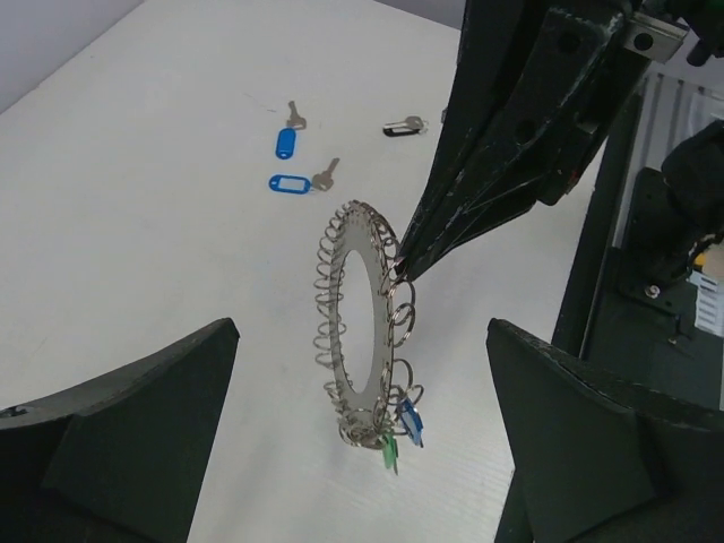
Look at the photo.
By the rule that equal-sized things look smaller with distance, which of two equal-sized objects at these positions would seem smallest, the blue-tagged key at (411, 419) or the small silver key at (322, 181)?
the small silver key
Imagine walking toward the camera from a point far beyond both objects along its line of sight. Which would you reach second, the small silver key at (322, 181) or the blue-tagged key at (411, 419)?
the blue-tagged key
